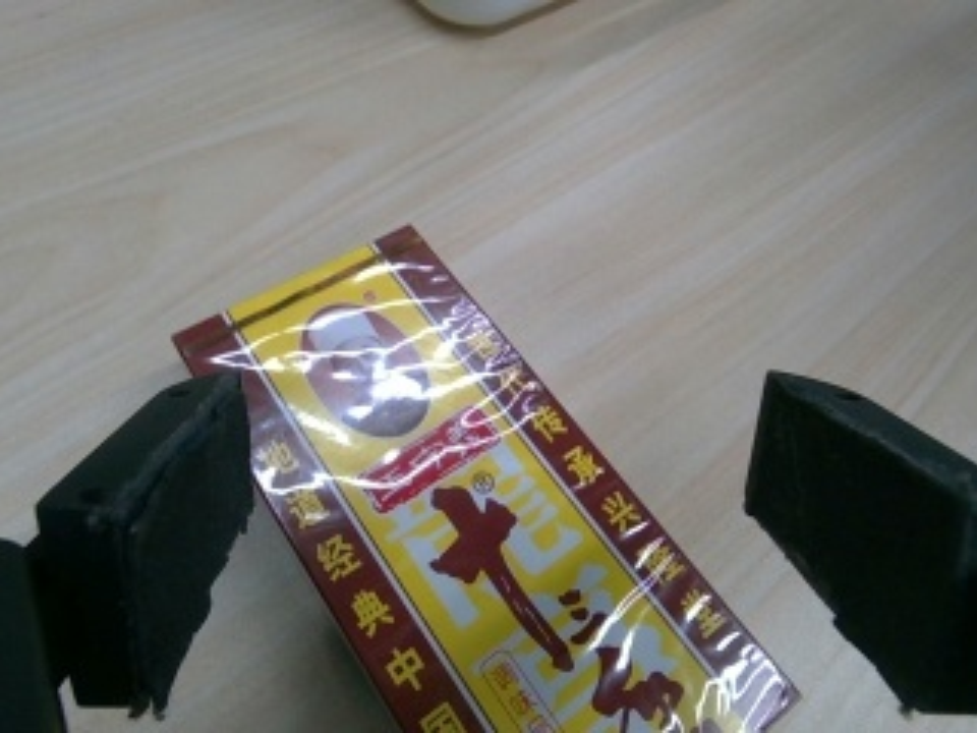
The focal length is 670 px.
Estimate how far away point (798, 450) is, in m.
0.084
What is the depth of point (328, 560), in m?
0.117
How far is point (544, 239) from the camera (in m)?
0.189
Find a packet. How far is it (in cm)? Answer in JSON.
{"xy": [535, 618], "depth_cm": 11.5}
